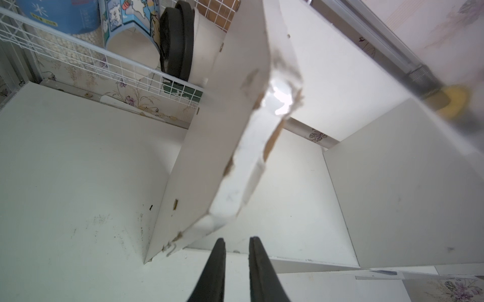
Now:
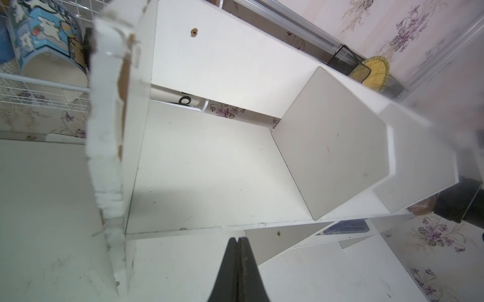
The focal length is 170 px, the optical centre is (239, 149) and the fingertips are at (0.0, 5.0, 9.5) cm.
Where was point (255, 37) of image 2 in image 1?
[352, 55]
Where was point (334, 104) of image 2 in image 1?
[420, 148]
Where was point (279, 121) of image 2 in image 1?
[336, 143]
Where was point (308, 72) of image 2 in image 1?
[394, 102]
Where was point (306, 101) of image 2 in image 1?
[380, 133]
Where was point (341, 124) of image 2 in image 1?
[424, 175]
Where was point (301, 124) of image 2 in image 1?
[365, 156]
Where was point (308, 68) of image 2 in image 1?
[397, 97]
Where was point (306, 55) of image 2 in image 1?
[399, 84]
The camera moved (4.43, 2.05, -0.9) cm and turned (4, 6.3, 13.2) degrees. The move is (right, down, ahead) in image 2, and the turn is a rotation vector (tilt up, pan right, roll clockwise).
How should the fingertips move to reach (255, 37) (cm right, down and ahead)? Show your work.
Match in image 1: (352, 55)
Lens distortion: small
Without the rotation = (352, 55) rotated by (-4, -6.3, -13.2) degrees = (303, 56)
Parallax in x = 303 - 255 = 48 px
Pixels from centre = 303 - 239 = 64 px
Depth = (focal length · move right - pixels from centre · move ahead) / parallax = (170 · 4.43 - 64 · (-0.9)) / 48 = (753.1 - (-57.6)) / 48 = 810.7 / 48 = 16.9 cm
Right of the camera ≈ 1.7 cm
Down from the camera ≈ -10.5 cm
From the fingertips = (right, down, depth) - fingertips = (1.7, -10.5, 16.9) - (0.0, 5.0, 9.5) = (1.7, -15.5, 7.4) cm
Is that point where the fingertips would close? no
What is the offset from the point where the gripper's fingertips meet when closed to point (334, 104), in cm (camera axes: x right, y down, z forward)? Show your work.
Match in image 1: (420, 148)
Lens distortion: small
Without the rotation = (420, 148) rotated by (-4, -6.3, -13.2) degrees = (380, 124)
Parallax in x = 380 - 334 = 46 px
Pixels from centre = 380 - 239 = 141 px
Depth = (focal length · move right - pixels from centre · move ahead) / parallax = (170 · 4.43 - 141 · (-0.9)) / 46 = (753.1 - (-126.9)) / 46 = 880 / 46 = 19.1 cm
Right of the camera ≈ 10.7 cm
Down from the camera ≈ -4.7 cm
From the fingertips = (right, down, depth) - fingertips = (10.7, -4.7, 19.1) - (0.0, 5.0, 9.5) = (10.7, -9.7, 9.6) cm
Is that point where the fingertips would close? no
